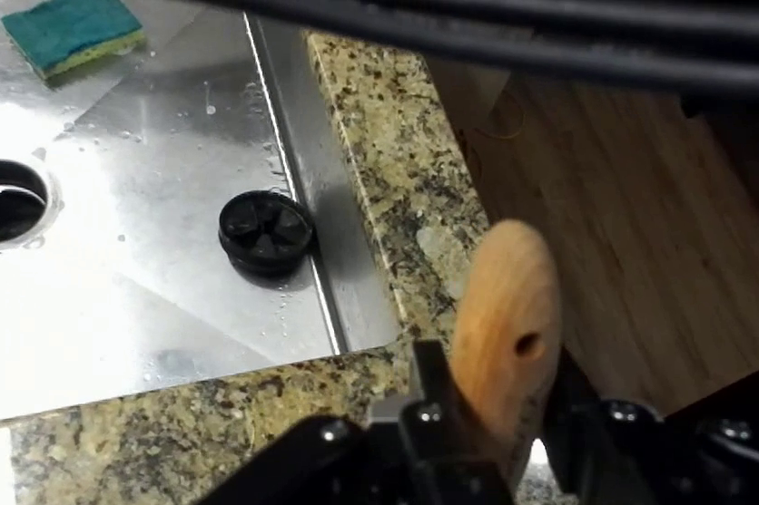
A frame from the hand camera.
(1) how wide would u say the black drain stopper is
Round it.
Solution: 0.09m
(2) Find the distance between the black drain stopper and the camera. Round it.
Solution: 0.61m
